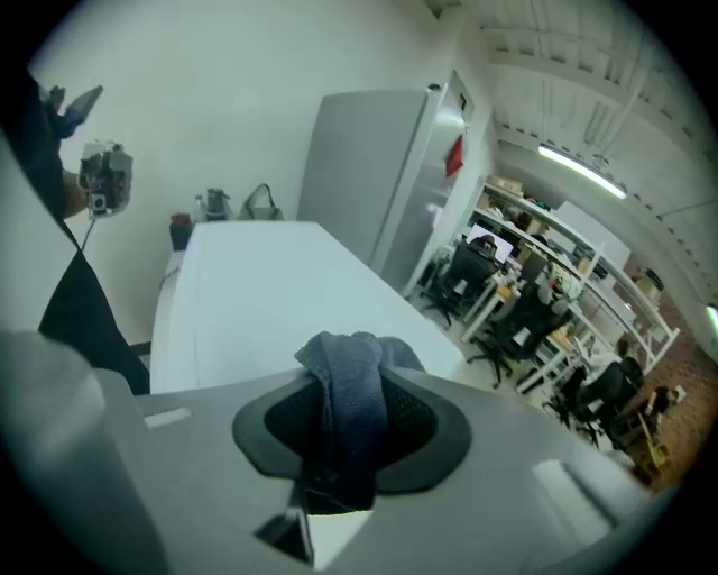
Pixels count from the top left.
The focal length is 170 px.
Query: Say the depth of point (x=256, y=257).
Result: 0.235 m
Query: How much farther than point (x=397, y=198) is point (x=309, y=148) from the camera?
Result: 0.248 m
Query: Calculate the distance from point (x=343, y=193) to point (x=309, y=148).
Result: 0.404 m
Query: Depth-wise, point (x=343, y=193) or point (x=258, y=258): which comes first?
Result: Point (x=258, y=258)
